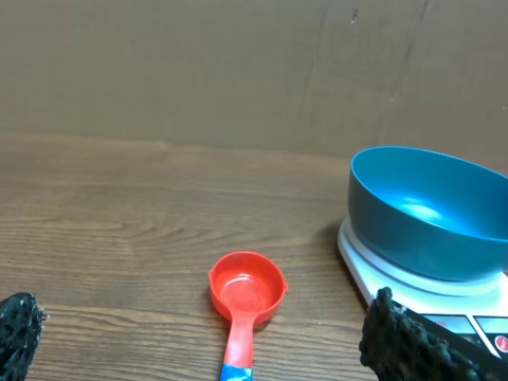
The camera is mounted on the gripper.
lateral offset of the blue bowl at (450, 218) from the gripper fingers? right by 10.5 in
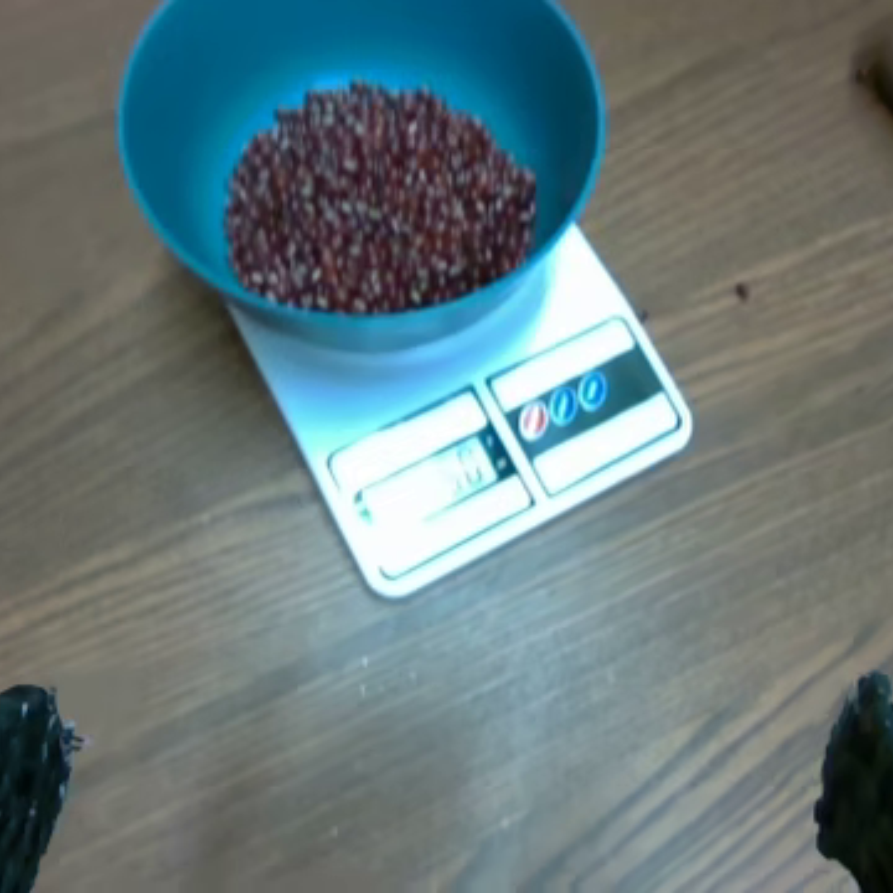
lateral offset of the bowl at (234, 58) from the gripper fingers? left by 3.5 in
